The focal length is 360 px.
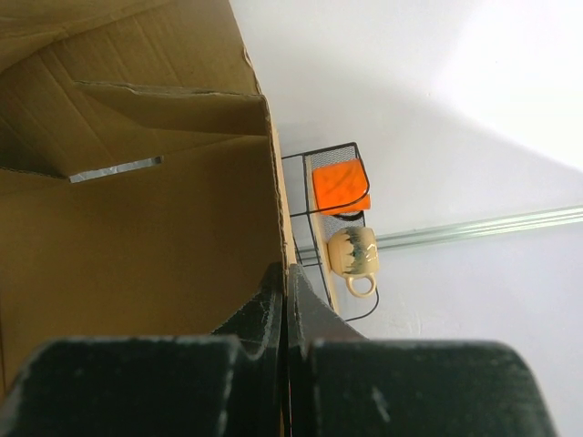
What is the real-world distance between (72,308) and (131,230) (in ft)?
0.16

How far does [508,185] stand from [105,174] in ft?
2.64

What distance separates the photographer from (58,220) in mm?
196

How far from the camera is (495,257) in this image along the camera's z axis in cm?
79.1

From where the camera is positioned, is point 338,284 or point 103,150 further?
point 338,284

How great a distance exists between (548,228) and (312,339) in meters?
0.94

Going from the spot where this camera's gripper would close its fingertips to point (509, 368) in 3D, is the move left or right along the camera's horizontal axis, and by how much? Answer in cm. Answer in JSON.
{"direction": "right", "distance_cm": 2.2}

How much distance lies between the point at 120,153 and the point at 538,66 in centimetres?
68.2

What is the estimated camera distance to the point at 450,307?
73.0 centimetres

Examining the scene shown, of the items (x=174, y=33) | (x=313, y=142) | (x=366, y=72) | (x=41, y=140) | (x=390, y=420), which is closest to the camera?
(x=390, y=420)

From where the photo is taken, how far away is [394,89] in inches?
24.50

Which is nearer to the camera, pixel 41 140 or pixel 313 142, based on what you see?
pixel 41 140

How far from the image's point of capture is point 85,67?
170 mm

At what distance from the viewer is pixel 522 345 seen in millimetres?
650

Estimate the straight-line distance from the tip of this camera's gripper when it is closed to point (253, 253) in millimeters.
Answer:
22

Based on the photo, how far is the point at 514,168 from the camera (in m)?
0.73

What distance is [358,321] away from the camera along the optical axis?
75.3cm

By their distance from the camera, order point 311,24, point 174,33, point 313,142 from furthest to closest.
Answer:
point 313,142, point 311,24, point 174,33

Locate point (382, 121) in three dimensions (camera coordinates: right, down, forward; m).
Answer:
(0.173, -0.183, 0.665)

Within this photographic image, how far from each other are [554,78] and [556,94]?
32mm

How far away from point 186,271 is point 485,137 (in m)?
0.69

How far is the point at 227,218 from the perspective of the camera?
172 millimetres

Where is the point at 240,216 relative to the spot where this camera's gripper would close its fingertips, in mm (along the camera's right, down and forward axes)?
(-22, -22, 22)

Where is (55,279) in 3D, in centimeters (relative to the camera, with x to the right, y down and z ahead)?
(-12.5, 3.2, 18.8)

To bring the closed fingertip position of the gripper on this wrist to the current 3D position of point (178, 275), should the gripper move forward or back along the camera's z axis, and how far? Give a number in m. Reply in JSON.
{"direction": "forward", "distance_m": 0.022}

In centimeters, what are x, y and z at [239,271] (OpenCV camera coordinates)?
(-2.3, 2.4, 16.5)
